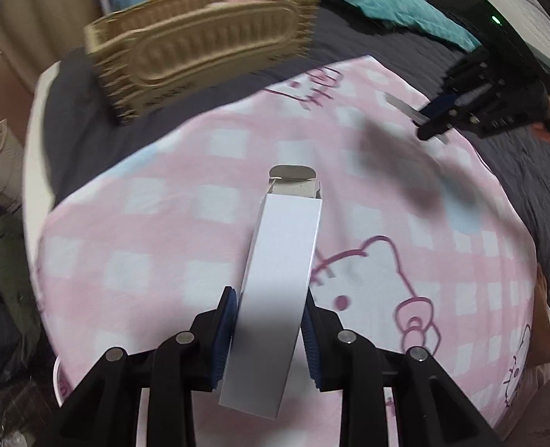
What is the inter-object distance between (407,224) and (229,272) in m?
0.173

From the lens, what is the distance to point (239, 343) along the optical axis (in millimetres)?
89

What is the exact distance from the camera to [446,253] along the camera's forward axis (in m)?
0.204

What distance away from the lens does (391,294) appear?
183 millimetres

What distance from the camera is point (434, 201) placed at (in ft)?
0.739

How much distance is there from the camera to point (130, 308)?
14.2cm

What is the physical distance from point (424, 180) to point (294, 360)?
23.3 cm

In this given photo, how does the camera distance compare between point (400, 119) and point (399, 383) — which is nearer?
point (399, 383)

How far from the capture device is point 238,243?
0.598 feet

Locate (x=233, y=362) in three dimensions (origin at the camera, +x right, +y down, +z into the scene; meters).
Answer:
(-0.017, 0.058, 0.086)

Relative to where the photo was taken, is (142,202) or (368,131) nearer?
(142,202)

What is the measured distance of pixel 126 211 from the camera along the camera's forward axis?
0.172 m

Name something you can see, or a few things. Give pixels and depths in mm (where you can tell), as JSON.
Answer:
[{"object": "teal cloth", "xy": [381, 3]}, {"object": "long white cardboard box", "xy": [280, 271], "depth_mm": 99}, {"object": "dark grey bedcover", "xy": [78, 130], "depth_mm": 207}, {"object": "beige woven-look plastic basket", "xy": [202, 54], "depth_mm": 220}]

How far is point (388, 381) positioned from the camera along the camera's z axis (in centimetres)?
6.0

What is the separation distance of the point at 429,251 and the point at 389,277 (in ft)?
0.198

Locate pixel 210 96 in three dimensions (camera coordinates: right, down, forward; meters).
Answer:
(-0.077, -0.154, 0.252)

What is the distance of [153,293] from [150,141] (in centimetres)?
15.7

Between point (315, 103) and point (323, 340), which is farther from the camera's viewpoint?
point (315, 103)
